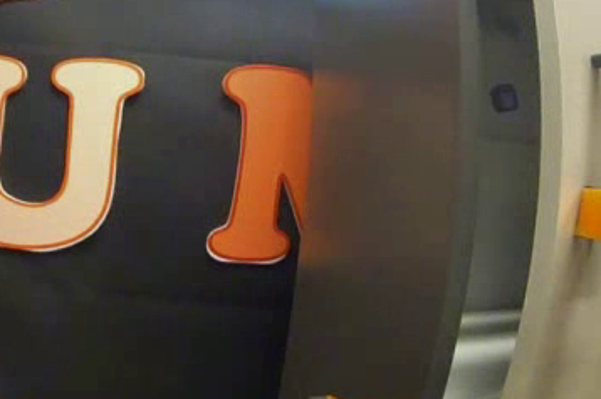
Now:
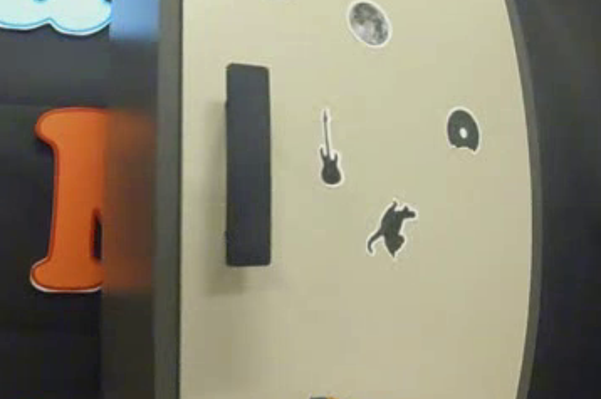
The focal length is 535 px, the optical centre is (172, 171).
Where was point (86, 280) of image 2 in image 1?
[267, 251]
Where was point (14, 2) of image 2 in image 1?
out of view
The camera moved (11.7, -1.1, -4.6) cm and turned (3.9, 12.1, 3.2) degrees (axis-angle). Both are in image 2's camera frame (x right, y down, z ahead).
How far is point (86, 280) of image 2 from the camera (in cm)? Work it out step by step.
In image 1: (267, 251)
Lens distortion: too large to triangulate
Depth ≈ 78.3 cm
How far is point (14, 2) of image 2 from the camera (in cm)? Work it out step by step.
In image 1: out of view, so can't triangulate
Depth ≈ 84.2 cm
